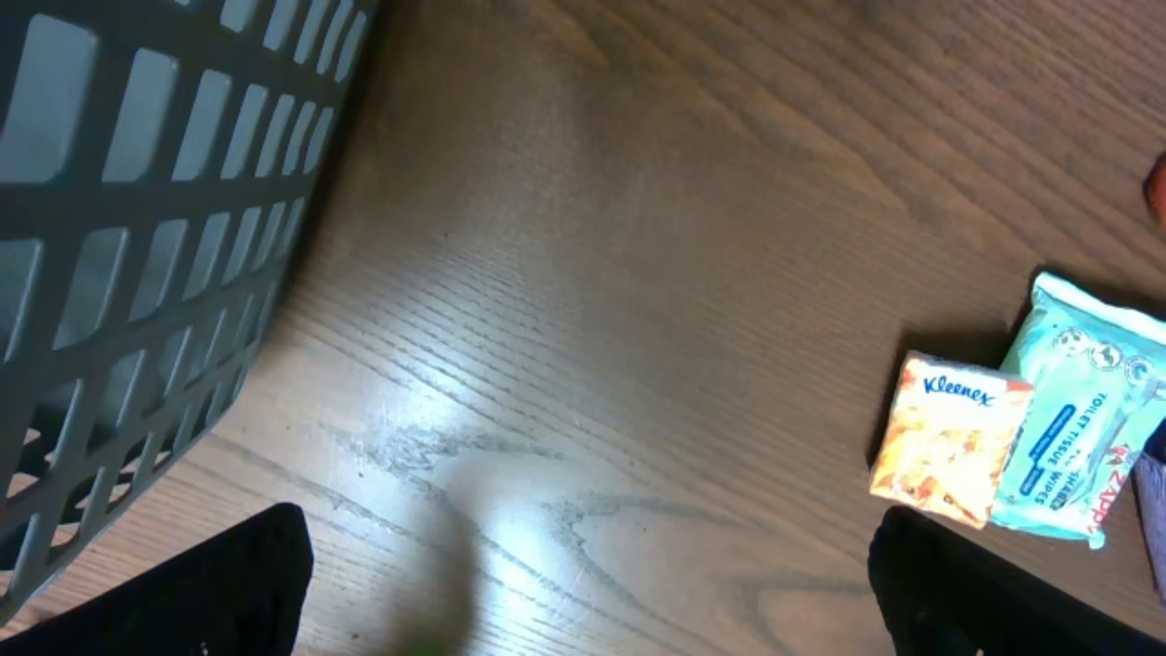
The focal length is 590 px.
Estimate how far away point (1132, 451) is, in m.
0.28
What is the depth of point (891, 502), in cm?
32.5
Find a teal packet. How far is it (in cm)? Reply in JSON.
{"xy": [1086, 354], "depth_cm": 27.7}
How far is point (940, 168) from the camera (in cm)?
28.4
